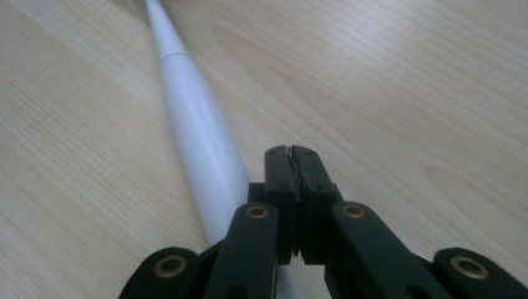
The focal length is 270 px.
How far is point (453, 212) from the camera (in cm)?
13.7
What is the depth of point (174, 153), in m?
0.135
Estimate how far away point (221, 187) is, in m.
0.094
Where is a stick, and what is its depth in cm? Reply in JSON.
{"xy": [193, 125], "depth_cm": 12.8}
